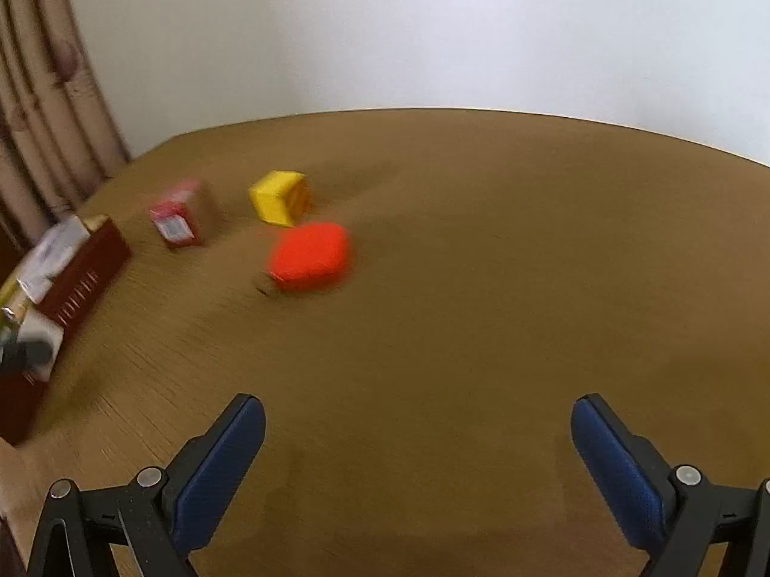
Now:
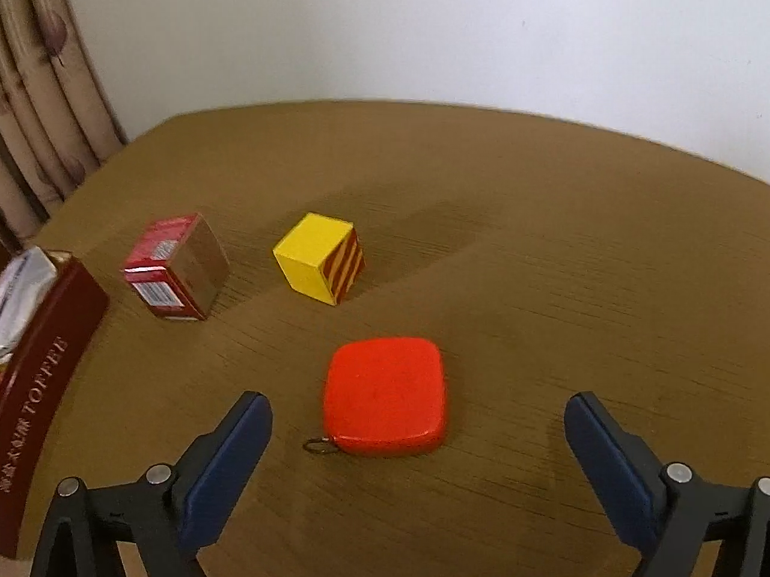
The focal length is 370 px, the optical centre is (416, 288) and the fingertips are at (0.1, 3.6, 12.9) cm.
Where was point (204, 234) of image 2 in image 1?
[208, 190]
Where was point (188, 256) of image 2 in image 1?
[197, 201]
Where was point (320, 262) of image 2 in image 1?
[281, 194]
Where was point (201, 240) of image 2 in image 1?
[205, 194]
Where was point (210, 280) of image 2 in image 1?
[210, 221]
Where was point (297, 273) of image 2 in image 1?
[266, 204]
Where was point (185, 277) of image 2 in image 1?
[195, 214]
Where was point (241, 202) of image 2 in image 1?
[233, 182]
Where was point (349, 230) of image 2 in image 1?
[302, 177]
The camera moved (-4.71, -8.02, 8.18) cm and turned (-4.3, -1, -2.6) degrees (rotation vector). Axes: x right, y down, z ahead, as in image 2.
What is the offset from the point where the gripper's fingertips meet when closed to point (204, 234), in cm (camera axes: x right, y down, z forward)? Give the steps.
Match in image 1: (208, 190)
Lens distortion: too large to triangulate
Estimated depth ≈ 18.7 cm
Right of the camera ≈ -12.3 cm
Down from the camera ≈ -3.1 cm
Offset = (right, down, depth) - fingertips = (-12.3, -3.1, 18.7) - (0.1, 3.6, 12.9) = (-12.4, -6.7, 5.8) cm
Would the fingertips close on that exact spot? no
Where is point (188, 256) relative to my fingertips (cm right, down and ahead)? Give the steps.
Match in image 1: (197, 201)
Lens distortion: too large to triangulate
Estimated depth ≈ 17.4 cm
Right of the camera ≈ -12.5 cm
Down from the camera ≈ -1.7 cm
Offset = (right, down, depth) - fingertips = (-12.5, -1.7, 17.4) - (0.1, 3.6, 12.9) = (-12.6, -5.3, 4.5) cm
Would the fingertips close on that exact spot? no
